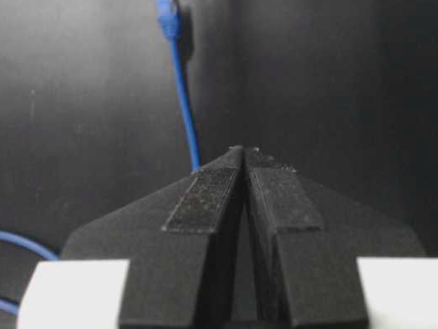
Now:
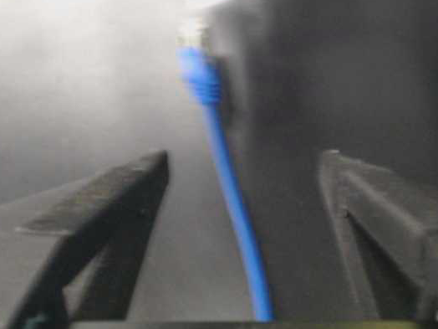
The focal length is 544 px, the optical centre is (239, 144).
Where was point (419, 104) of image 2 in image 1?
[319, 54]
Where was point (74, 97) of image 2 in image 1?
[72, 25]
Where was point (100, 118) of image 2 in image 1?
[91, 43]
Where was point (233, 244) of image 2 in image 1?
[182, 139]
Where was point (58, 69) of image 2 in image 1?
[60, 3]
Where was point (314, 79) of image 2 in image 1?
[250, 30]
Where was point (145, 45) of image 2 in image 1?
out of view
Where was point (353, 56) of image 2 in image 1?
[279, 16]
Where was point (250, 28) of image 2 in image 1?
out of view
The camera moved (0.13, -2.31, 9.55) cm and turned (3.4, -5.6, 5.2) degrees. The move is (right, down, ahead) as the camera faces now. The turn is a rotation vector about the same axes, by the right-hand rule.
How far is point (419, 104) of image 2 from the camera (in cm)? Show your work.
In image 1: (319, 54)
Lens distortion: small
With the camera's turn undone = (319, 54) rotated by (-3.4, 5.6, -5.2) degrees = (366, 76)
Disparity in x = 366 - 419 = -53 px
Pixels from centre = 366 - 239 = 127 px
Depth = (focal length × move right - pixels from centre × move ahead) / disparity = (544 × 0.13 - 127 × 9.55) / (-53) = (70.72 - 1212.85) / (-53) = -1142.13 / (-53) = 21.5 cm
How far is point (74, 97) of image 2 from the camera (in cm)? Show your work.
In image 1: (72, 25)
Lens distortion: small
With the camera's turn undone = (72, 25) rotated by (-3.4, 5.6, -5.2) degrees = (122, 74)
Disparity in x = 122 - 74 = 48 px
Pixels from centre = 122 - 239 = -117 px
Depth = (focal length × move right - pixels from centre × move ahead) / disparity = (544 × 0.13 - (-117) × 9.55) / 48 = (70.72 - (-1117.35)) / 48 = 1188.07 / 48 = 24.8 cm
